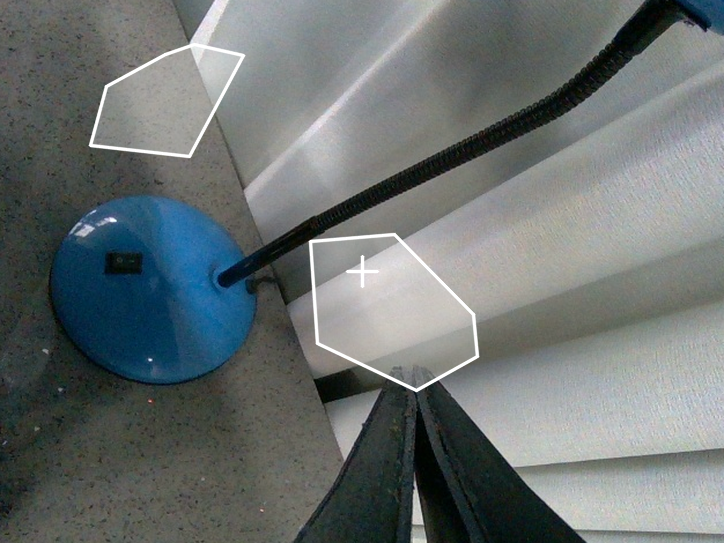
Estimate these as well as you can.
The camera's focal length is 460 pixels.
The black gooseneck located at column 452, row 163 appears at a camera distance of 21.1 cm.
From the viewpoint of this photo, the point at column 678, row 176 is 19.5 cm away.
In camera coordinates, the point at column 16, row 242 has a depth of 28.3 cm.
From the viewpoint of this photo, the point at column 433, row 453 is 7.7 cm away.
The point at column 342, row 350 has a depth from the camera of 37.4 cm.
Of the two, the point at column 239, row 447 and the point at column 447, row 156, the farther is the point at column 239, row 447.
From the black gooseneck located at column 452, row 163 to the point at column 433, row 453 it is 15.9 cm.
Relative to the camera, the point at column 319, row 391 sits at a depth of 41.5 cm.
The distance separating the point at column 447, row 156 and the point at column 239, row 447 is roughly 25.0 cm.
